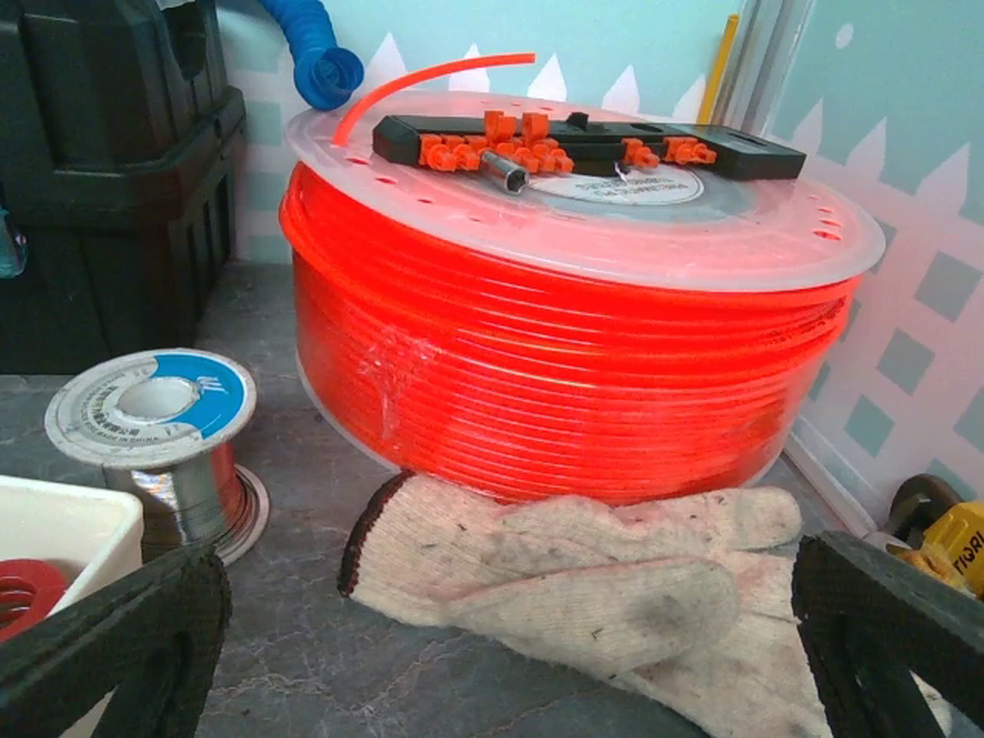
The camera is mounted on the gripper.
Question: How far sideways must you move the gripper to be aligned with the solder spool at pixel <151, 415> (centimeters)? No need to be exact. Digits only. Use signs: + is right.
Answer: -12

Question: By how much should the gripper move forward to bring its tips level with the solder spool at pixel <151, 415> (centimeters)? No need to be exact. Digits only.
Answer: 10

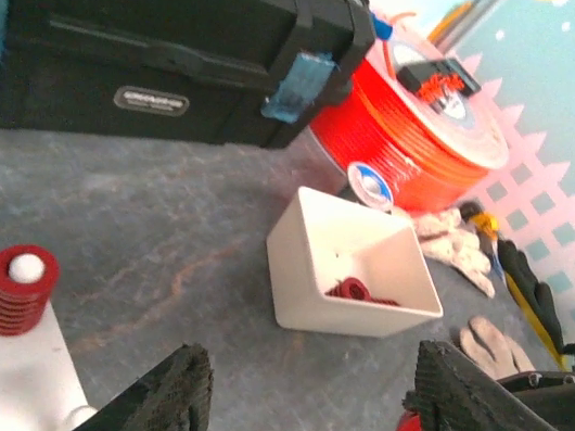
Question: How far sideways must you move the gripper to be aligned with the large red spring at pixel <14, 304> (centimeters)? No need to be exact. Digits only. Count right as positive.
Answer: -16

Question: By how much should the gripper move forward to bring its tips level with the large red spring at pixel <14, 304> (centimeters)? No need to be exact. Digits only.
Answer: 10

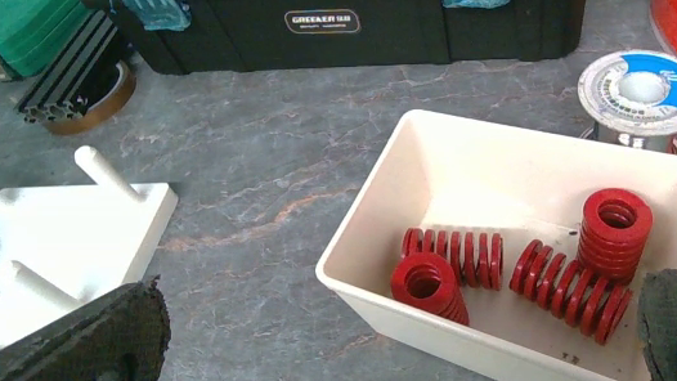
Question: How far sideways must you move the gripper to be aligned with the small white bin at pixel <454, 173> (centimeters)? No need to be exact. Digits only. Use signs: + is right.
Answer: 4

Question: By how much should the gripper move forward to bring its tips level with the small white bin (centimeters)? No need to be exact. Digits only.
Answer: 18

